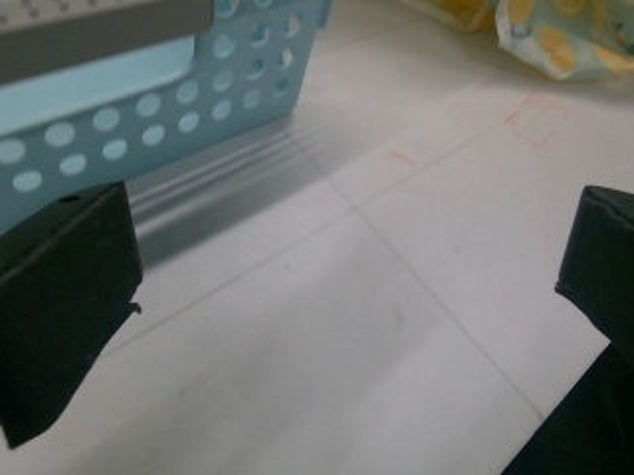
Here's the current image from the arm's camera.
Measure the cloth seen at (583,32) to the basket wall seen at (102,129), straight line. Use m.
Around 0.292 m

How far is the point at (276,139) to the point at (605,204), in m?
Around 0.152 m

How far from the camera would you say the basket wall seen at (102,129) is, in m?
Around 0.144 m

how far is the point at (290,137) from the point at (280,214) in real life
Use m.
Around 0.045 m

Tell me how far into the scene the point at (72,133) sits, measured from the camera. Use m.
Around 0.138 m

What is the distance between the camera and the cloth seen at (583,32), in m?
Around 0.273 m

Depth estimate for the point at (605,204), please. Use m.
Around 0.075 m

